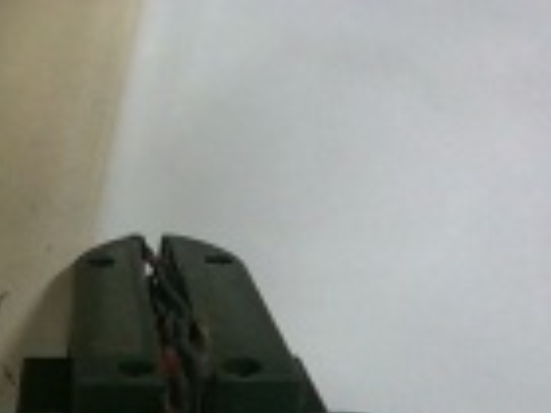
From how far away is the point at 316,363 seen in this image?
0.400 feet

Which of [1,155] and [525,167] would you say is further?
[525,167]

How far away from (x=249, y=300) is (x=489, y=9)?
3.67 inches

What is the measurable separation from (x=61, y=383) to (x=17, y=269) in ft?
0.068

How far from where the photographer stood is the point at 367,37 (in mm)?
154

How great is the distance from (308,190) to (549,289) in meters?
0.037

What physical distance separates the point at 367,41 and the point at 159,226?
0.059 m

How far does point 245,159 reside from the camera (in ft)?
0.448

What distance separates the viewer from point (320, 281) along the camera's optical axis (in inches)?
5.05

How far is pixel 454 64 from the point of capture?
0.511ft

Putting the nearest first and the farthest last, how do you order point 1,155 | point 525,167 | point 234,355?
point 234,355 → point 1,155 → point 525,167

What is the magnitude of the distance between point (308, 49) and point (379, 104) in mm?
15

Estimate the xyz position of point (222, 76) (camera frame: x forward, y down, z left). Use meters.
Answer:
(0.144, -0.021, 0.009)

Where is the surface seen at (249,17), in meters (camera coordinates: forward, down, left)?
(0.151, -0.032, 0.005)

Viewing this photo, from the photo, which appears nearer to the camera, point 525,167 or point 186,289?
point 186,289

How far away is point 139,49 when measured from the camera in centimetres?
13.5

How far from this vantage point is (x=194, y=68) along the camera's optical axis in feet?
0.467

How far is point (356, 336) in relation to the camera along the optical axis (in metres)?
0.125

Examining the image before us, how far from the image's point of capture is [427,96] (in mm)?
151

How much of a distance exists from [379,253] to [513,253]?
0.021m

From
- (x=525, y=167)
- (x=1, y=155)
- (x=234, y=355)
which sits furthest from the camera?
(x=525, y=167)

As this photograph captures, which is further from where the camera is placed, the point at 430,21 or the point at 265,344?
the point at 430,21

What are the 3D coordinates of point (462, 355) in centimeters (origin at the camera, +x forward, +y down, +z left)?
(12.8, 2.1, -2.5)
